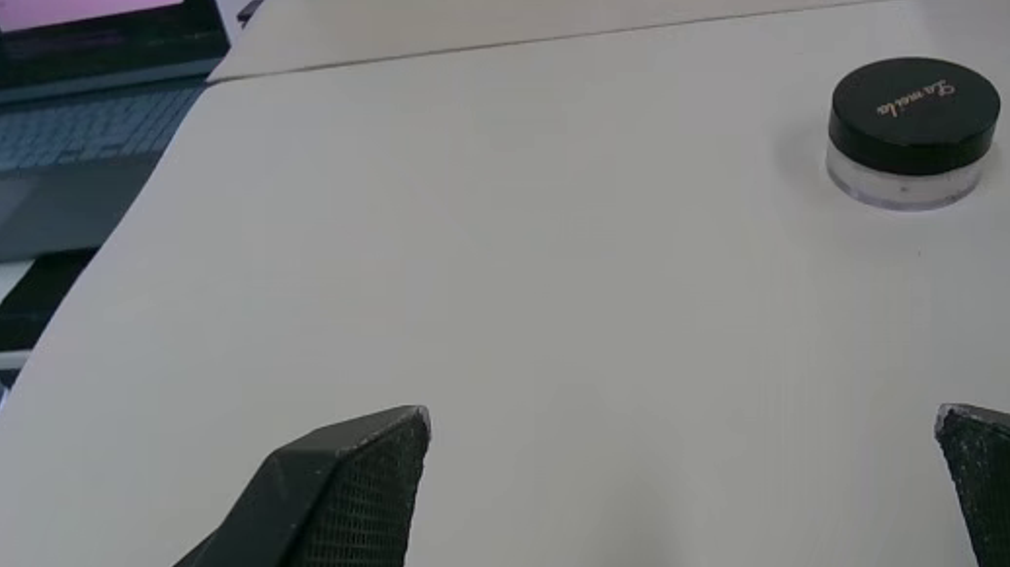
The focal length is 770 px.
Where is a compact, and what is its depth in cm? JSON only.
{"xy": [913, 119], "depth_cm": 23.9}
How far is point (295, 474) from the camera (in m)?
0.07
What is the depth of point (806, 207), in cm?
25.9
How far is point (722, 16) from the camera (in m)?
0.36
